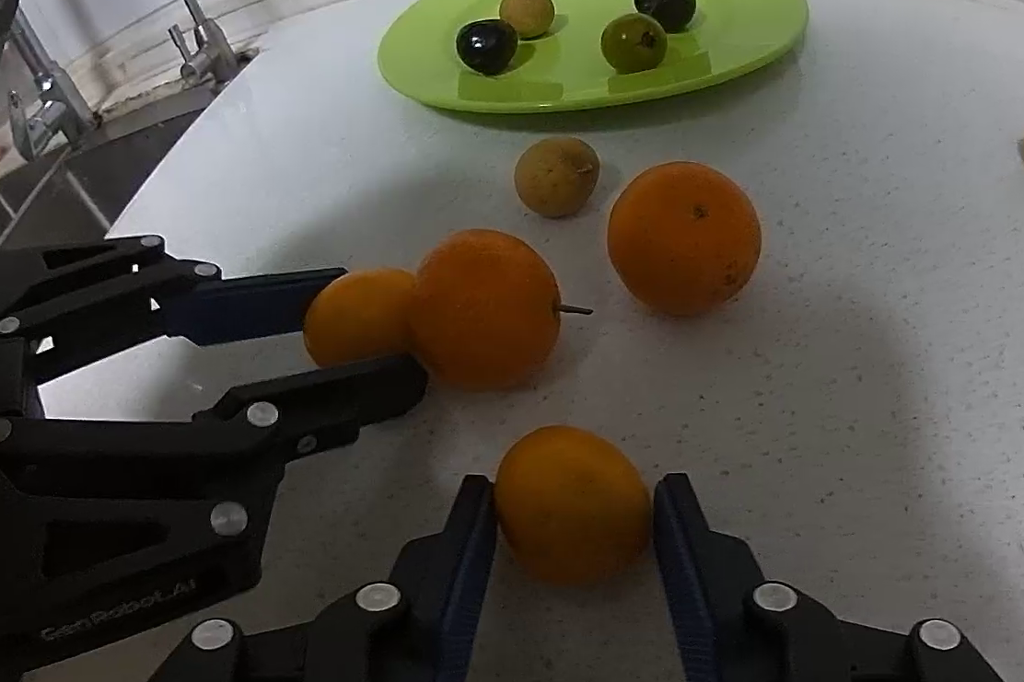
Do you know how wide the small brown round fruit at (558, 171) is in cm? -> 2.7 centimetres
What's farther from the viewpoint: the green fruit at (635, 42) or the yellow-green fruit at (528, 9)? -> the yellow-green fruit
